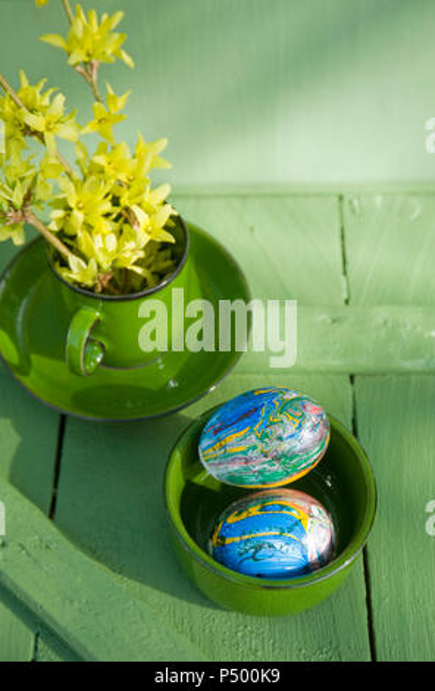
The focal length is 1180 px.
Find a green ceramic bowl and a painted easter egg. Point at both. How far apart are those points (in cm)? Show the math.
Green ceramic bowl: at (215, 497), depth ≈ 54.2 cm
Painted easter egg: at (265, 438), depth ≈ 50.7 cm
Difference across the image ≈ 3.7 cm
Depth difference = 54.2 - 50.7 = 3.5 cm
Total distance = √(difference across the image² + depth difference²) = √(3.7² + 3.5²) = 5.1 cm
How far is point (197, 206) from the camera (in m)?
0.680
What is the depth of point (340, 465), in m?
0.534
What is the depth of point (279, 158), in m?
0.680
